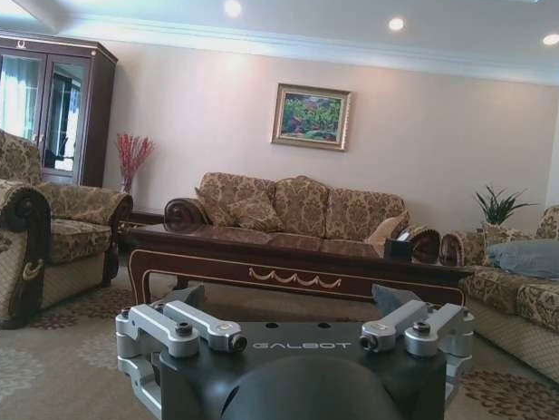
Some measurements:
distance camera to the table near (285, 263): 1.76 meters
line length the table near (285, 263) to pixel (515, 12): 3.03 meters
camera-nearest of pixel (515, 12) and pixel (115, 69): Pixel (515, 12)
distance camera to pixel (523, 53): 3.65 meters
camera-to-pixel (550, 16) distance: 3.03 meters
pixel (12, 73) distance to camera: 3.48 meters
depth reading for pixel (45, 122): 3.49 meters
